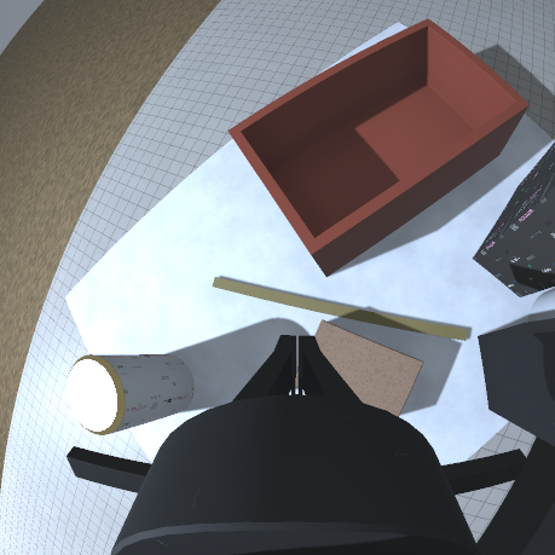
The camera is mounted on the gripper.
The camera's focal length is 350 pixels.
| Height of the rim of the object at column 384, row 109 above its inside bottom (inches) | 3 |
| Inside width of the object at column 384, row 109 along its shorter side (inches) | 5 |
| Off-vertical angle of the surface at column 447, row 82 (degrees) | 0 |
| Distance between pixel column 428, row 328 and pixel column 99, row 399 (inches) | 11 |
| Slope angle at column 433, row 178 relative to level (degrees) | 89 |
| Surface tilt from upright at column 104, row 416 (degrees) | 90 |
